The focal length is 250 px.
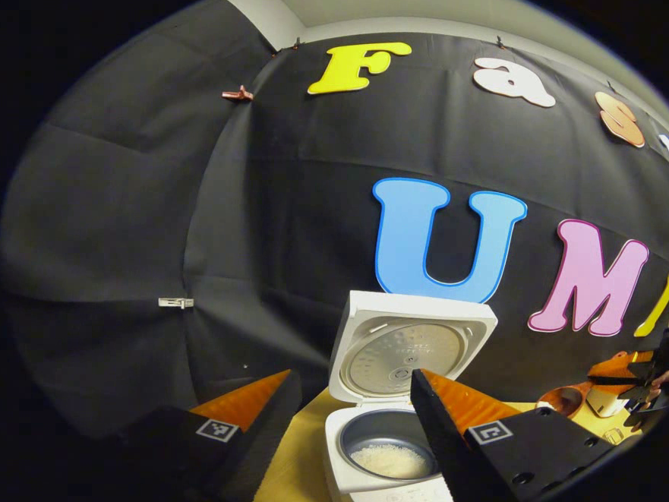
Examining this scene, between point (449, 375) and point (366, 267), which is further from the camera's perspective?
point (366, 267)

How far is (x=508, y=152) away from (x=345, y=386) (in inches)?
25.01

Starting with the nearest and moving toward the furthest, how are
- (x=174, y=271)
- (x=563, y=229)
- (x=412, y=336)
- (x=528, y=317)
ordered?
(x=412, y=336) → (x=563, y=229) → (x=528, y=317) → (x=174, y=271)

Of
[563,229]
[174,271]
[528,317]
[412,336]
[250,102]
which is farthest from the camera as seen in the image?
[250,102]

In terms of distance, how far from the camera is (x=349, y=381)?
0.339m

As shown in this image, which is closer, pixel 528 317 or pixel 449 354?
pixel 449 354

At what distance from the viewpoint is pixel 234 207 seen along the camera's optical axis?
63.5cm

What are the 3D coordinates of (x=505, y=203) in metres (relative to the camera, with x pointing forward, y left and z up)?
(0.416, -0.360, 0.123)

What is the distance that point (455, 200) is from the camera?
46.2 cm

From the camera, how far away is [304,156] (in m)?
0.584

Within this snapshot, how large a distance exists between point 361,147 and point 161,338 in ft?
2.427

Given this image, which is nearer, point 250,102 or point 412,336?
point 412,336

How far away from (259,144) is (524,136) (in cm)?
70.8

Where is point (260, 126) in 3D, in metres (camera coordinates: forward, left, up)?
(0.628, 0.233, 0.431)

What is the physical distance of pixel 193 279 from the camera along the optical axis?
22.40 inches

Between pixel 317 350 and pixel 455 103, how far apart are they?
2.781 feet

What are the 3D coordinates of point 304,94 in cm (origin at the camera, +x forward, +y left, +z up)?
(57.7, 10.4, 52.8)

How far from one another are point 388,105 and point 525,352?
79.1 centimetres

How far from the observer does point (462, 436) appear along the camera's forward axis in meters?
0.057

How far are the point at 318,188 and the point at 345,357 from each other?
44.0 centimetres

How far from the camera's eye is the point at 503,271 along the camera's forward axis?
0.430 m

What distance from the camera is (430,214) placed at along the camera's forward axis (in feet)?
1.587

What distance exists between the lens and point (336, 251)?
578 mm
